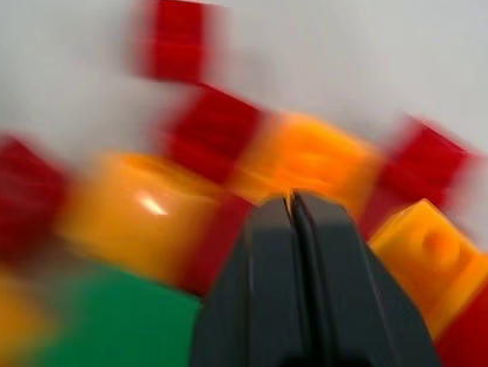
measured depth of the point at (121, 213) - 13.8 cm.
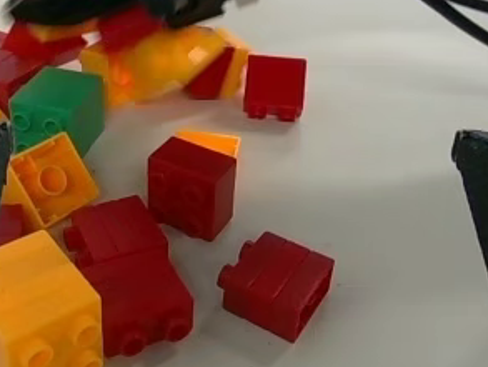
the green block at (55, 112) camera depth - 27.0 cm.
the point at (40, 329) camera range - 18.5 cm.
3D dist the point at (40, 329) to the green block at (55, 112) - 11.2 cm.
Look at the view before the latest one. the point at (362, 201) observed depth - 15.7 cm.
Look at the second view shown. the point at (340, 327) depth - 24.5 cm.
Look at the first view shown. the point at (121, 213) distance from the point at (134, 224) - 0.6 cm.
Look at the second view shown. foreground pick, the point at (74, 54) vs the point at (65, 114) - The point at (65, 114).
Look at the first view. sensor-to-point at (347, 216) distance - 7.9 cm.
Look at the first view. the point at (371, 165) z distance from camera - 16.9 cm.
